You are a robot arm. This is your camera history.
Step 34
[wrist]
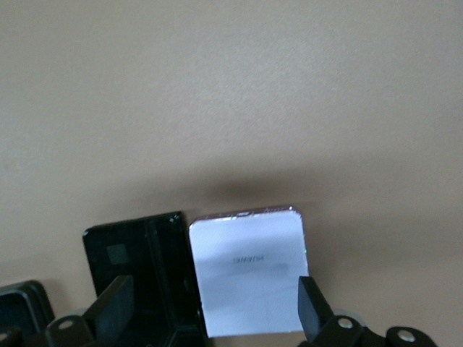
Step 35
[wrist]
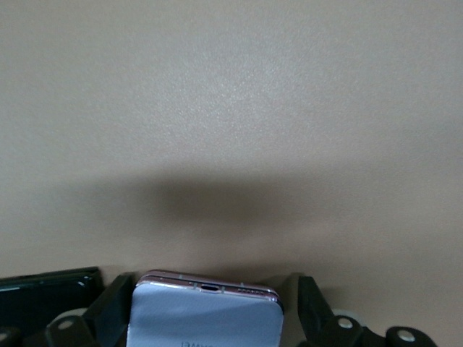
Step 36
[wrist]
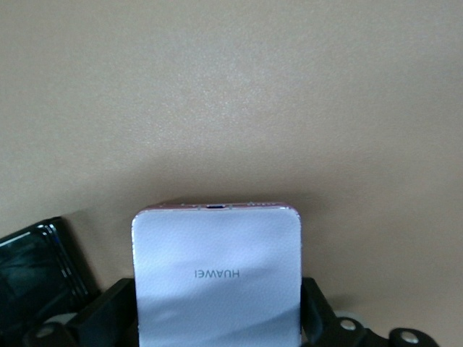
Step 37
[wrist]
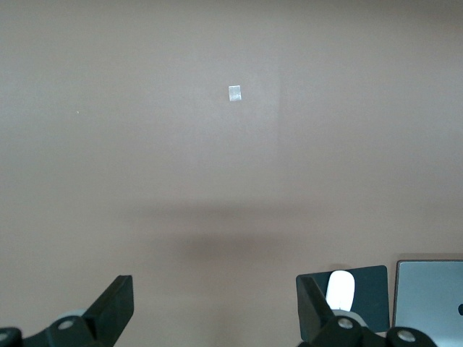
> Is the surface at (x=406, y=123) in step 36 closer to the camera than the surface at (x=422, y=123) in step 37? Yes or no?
Yes.
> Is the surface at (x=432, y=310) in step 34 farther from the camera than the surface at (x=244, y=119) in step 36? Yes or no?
Yes.
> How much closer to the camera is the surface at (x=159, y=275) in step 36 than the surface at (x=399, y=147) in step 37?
47.3 cm.
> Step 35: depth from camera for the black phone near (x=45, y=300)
13.8 cm.
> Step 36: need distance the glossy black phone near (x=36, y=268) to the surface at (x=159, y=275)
5.7 cm.
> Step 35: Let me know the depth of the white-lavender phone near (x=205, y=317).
13.3 cm.
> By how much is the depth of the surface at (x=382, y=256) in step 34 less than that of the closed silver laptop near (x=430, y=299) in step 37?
43.4 cm.
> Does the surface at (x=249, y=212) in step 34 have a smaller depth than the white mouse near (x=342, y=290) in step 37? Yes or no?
Yes.
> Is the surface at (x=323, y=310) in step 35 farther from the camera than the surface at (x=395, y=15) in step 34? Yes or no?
No.
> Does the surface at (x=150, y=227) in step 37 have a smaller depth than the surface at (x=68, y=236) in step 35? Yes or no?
No.
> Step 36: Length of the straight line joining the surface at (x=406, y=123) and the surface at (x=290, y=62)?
6.5 cm.
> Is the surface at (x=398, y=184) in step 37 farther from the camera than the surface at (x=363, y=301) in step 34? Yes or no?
Yes.
